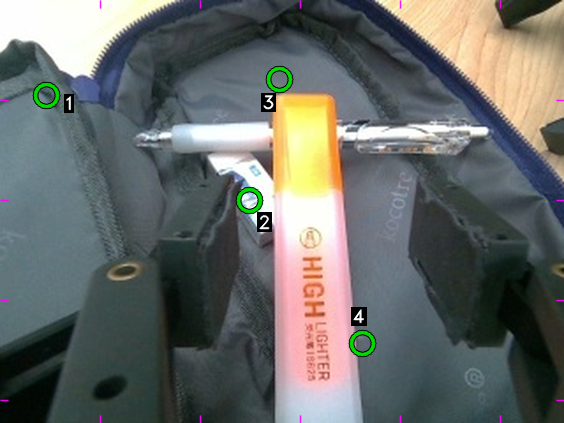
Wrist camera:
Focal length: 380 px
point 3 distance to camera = 186 mm.
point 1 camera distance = 144 mm.
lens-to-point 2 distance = 150 mm.
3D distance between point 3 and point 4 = 125 mm.
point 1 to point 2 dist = 83 mm.
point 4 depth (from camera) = 136 mm.
